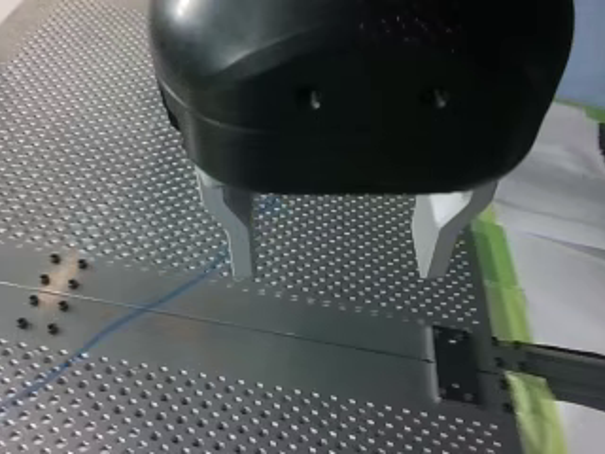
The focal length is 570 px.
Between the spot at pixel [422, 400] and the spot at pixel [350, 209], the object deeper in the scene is the spot at pixel [350, 209].
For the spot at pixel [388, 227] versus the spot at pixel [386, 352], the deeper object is the spot at pixel [388, 227].
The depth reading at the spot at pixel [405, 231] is 81.3 cm.
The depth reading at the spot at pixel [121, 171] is 76.9 cm.
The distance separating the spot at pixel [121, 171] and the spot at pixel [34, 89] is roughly 21.3 cm.
